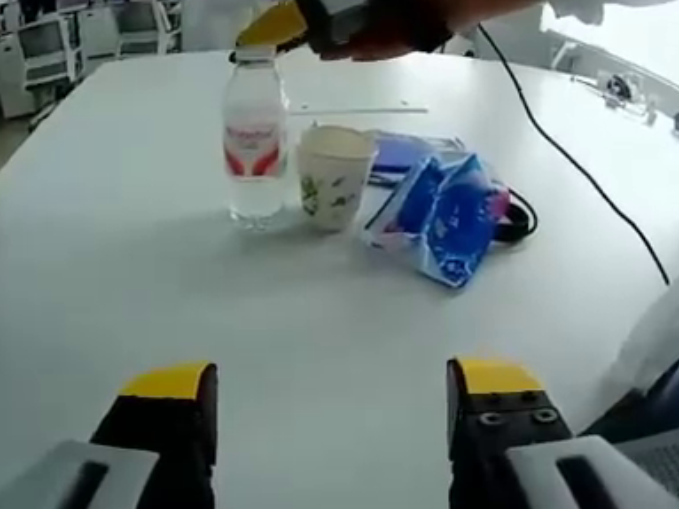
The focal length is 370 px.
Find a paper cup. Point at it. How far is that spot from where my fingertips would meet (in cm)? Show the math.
Where the fingertips would meet: at (325, 344), depth ≈ 12.4 cm
Paper cup: at (334, 176), depth ≈ 31.5 cm
Ahead = object depth - fingertip depth = 31.5 - 12.4 = 19.1 cm
Right of the fingertips ≈ 0.4 cm
Down from the fingertips ≈ -7.1 cm
Total distance = √(ahead² + right² + down²) = √(19.1² + 0.4² + (-7.1)²) = 20.4 cm
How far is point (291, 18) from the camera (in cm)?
24.5
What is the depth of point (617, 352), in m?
0.23
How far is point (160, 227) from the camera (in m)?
0.33
